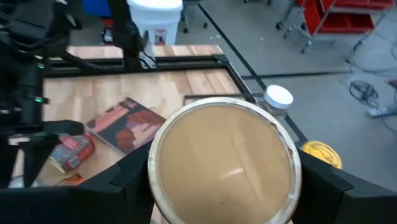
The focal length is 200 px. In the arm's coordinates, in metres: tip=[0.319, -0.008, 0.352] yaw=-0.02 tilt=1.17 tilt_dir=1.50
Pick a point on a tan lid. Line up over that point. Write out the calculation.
Tan lid: pixel (223, 161)
Spot straight below the gripper: (219, 147)
Offset right in the image ≈ -0.004 m
Offset up in the image ≈ -0.022 m
Image right, in the arm's axes = (cos(yaw), sin(yaw)) = (cos(-0.02), sin(-0.02)) = (1.000, -0.020)
Image up, in the arm's axes = (-sin(yaw), cos(yaw)) = (0.020, 1.000)
Move = offset right × image right + offset up × image up = -0.004 × (1.000, -0.020) + (-0.022) × (0.020, 1.000) = (-0.004, -0.022) m
Target = tip + move = (0.319, -0.008) + (-0.004, -0.022) = (0.315, -0.030) m
Length of the move = √((-0.004)² + (-0.022)²) = 0.022 m
Lined up already (within 0.02 m)? 0.022 ≥ 0.02, so no
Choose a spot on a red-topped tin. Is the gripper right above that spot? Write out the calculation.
Red-topped tin: pixel (70, 151)
Spot straight below the gripper: (219, 147)
Offset right in the image ≈ -0.252 m
Offset up in the image ≈ 0.182 m
Image right, in the arm's axes = (cos(yaw), sin(yaw)) = (cos(-0.02), sin(-0.02)) = (1.000, -0.020)
Image up, in the arm's axes = (-sin(yaw), cos(yaw)) = (0.020, 1.000)
Move = offset right × image right + offset up × image up = -0.252 × (1.000, -0.020) + 0.182 × (0.020, 1.000) = (-0.248, 0.187) m
Target = tip + move = (0.319, -0.008) + (-0.248, 0.187) = (0.071, 0.179) m
Length of the move = √((-0.248)² + 0.187²) = 0.311 m
Lined up (within 0.02 m)? 0.311 ≥ 0.02, so no
